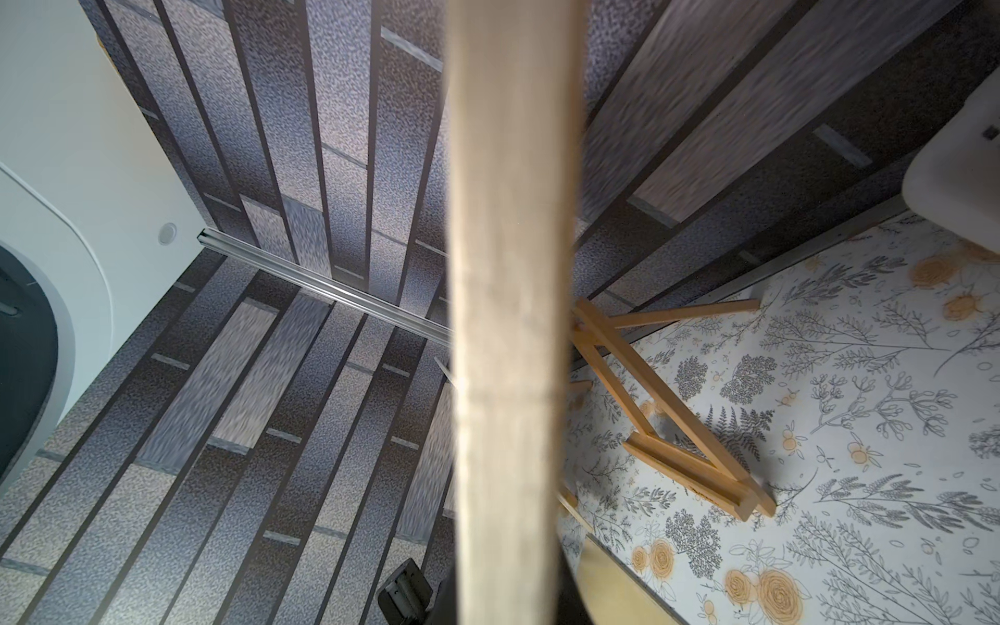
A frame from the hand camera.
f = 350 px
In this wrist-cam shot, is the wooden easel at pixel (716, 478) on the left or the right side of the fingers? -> Right.
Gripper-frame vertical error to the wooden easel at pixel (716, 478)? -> 0.216 m down.
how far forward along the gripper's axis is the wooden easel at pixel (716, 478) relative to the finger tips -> 0.194 m.
